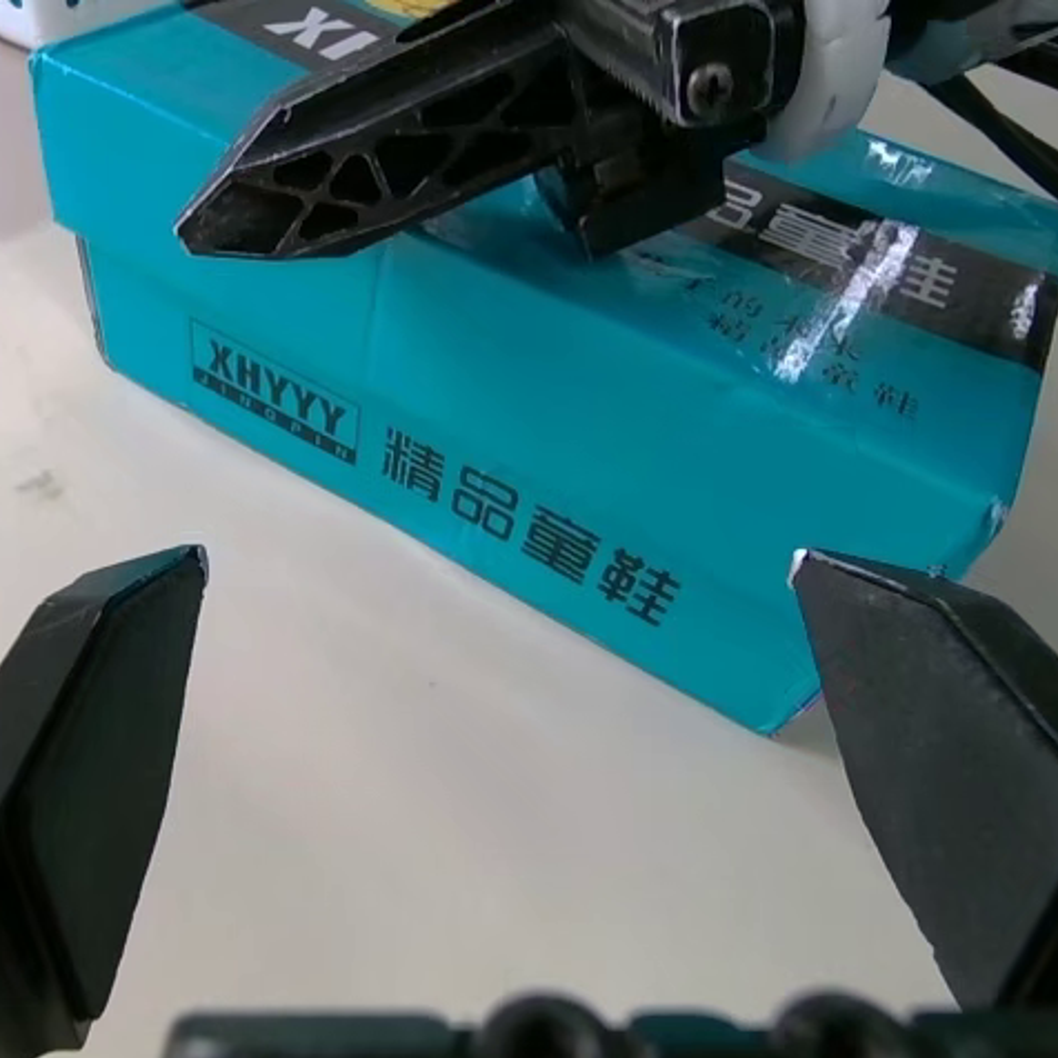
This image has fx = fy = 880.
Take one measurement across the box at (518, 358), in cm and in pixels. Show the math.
Real size ≈ 20.7 cm
Edges: (82, 247), (1017, 485)
Apparent size = √((1017 − 82)² + (485 − 247)²) = 965 px
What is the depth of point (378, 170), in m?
0.144
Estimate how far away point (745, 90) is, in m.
0.125
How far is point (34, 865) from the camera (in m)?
0.061
